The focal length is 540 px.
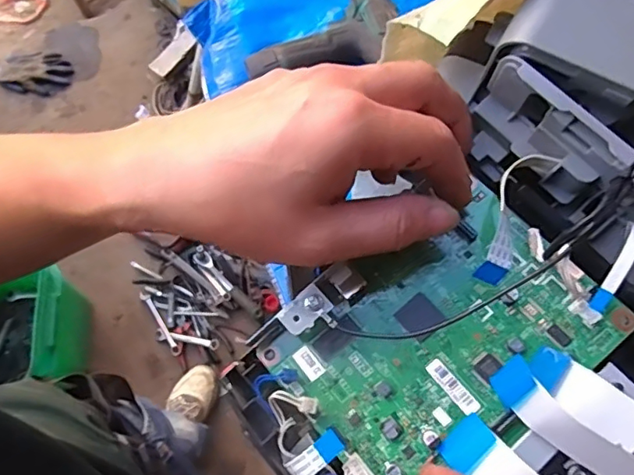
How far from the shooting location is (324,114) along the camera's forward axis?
0.196 meters

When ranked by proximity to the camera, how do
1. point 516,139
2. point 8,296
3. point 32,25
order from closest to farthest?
point 516,139 → point 8,296 → point 32,25

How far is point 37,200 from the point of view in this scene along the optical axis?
23.1 cm

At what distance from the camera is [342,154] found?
0.196 m

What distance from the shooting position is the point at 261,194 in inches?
7.80

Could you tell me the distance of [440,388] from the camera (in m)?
0.241

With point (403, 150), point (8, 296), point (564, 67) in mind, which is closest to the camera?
point (403, 150)

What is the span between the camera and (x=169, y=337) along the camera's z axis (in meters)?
1.378

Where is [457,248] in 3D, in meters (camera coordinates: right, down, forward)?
(0.066, 0.005, 0.260)

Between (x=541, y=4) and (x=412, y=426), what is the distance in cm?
19.3

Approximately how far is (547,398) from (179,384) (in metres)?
1.225

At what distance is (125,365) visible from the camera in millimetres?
1356

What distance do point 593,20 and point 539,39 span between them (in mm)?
25

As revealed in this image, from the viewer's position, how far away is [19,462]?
30.5 cm

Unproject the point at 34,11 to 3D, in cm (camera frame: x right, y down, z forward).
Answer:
(-99.4, -79.6, 178.8)

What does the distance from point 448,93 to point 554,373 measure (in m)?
0.126

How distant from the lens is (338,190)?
0.671ft

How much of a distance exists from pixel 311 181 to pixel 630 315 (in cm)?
15.3

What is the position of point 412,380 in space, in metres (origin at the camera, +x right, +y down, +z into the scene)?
(0.041, 0.063, 0.242)

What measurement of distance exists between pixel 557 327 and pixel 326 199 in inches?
4.74

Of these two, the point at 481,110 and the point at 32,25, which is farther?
the point at 32,25

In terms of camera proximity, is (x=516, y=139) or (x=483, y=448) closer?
(x=483, y=448)

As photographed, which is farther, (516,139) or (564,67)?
(516,139)
